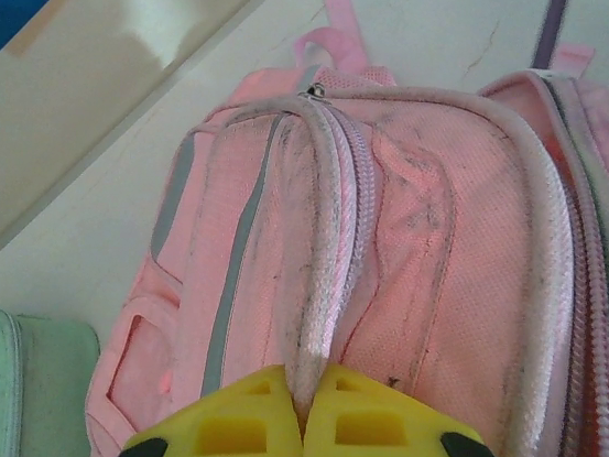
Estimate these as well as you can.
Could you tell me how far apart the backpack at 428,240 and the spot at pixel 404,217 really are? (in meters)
It comes to 0.009 m.

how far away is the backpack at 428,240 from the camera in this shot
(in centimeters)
10.9 cm from the camera.

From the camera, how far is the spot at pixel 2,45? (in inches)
Looks like 16.1 in.

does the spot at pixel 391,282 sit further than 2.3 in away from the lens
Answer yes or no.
yes

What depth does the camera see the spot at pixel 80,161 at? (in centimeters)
Roughly 53.1 cm.

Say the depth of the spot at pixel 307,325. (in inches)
3.3 in or so.

